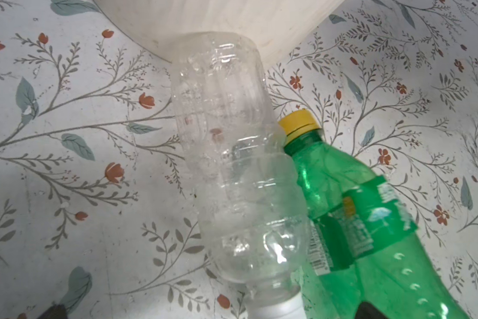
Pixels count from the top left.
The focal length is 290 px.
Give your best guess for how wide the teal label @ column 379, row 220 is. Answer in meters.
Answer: I'd estimate 0.031 m.
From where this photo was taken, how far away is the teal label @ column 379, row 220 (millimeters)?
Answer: 151 mm from the camera.
